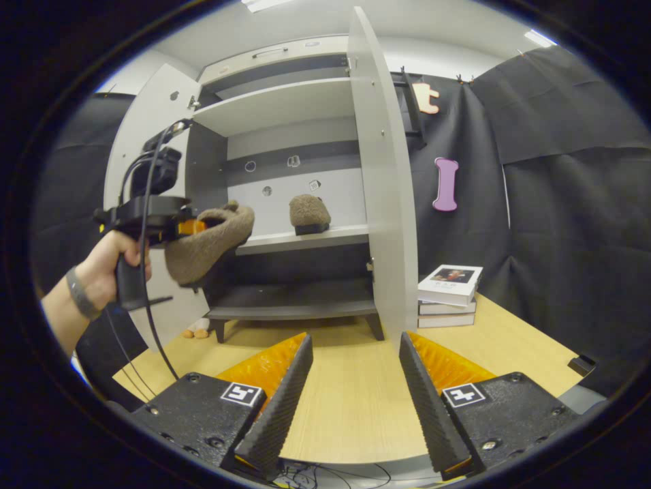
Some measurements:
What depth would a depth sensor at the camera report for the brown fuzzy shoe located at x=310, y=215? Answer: 40.4 centimeters
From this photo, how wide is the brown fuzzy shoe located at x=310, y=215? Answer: 7.6 centimeters
